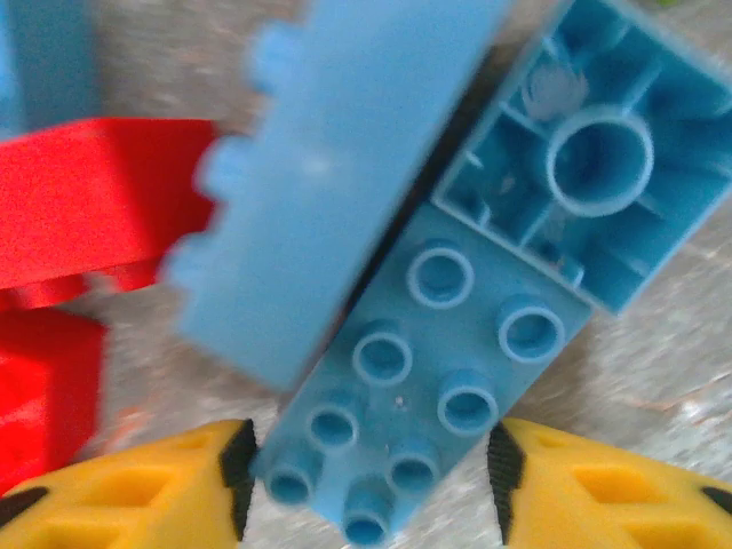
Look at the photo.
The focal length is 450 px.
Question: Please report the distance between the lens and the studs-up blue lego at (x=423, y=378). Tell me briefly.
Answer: Around 7.5 cm.

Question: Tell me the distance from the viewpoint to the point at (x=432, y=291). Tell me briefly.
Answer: 6.9 cm, roughly.

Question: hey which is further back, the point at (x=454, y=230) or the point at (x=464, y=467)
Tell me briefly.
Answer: The point at (x=464, y=467), it's more distant.

